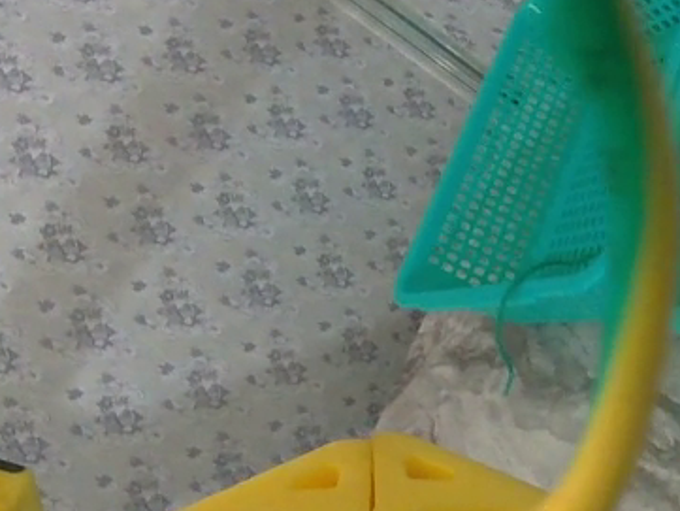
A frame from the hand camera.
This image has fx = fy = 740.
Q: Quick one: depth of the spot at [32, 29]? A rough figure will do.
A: 72 centimetres
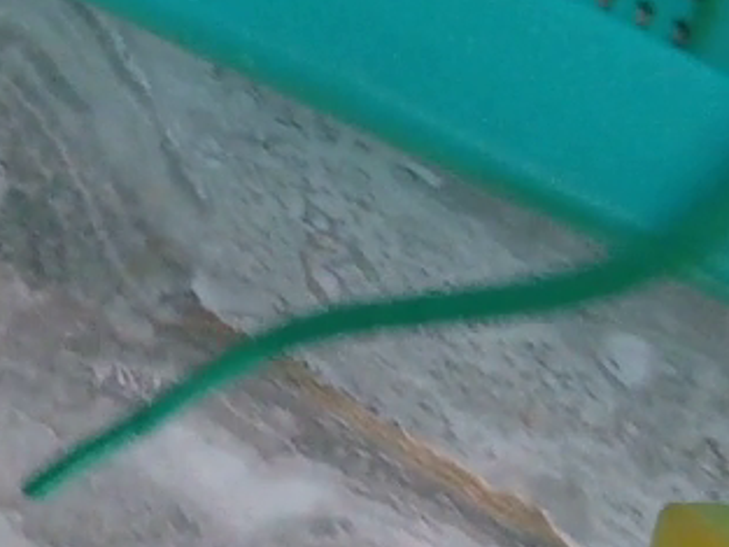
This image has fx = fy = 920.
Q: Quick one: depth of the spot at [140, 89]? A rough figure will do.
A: 17 centimetres
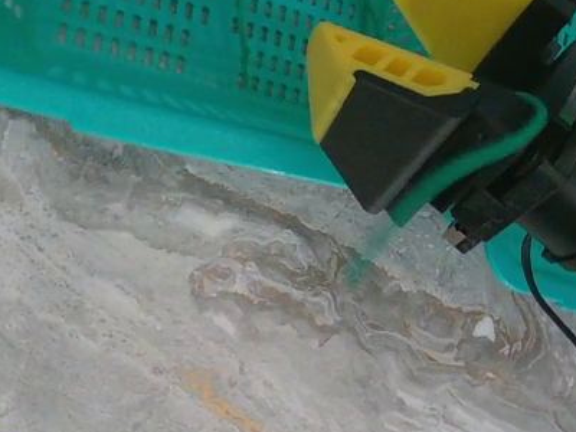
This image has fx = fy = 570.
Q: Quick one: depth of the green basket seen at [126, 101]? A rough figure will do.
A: 23 centimetres
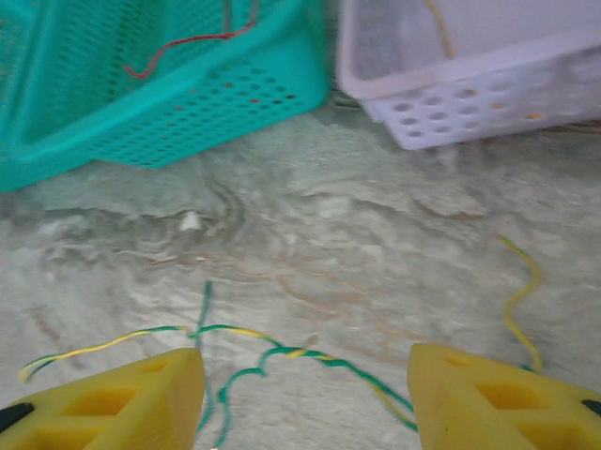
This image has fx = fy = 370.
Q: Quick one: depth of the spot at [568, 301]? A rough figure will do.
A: 17 centimetres
